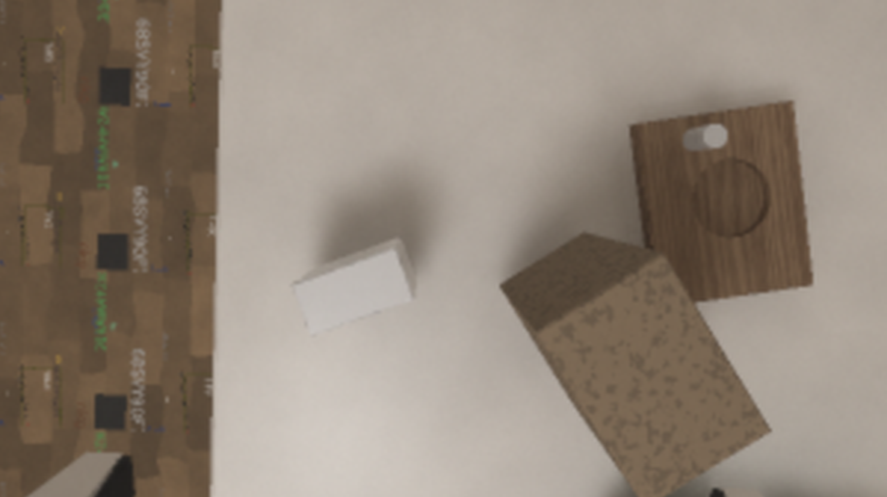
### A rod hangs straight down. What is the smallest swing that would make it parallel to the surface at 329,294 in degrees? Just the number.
90

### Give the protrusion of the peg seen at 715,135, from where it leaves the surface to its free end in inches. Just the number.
0.9

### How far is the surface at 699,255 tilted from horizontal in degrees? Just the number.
0

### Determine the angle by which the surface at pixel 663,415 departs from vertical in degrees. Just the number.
90

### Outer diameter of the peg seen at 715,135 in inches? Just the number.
0.4

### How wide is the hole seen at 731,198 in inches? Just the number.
1.3

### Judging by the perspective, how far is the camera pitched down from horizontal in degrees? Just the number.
85

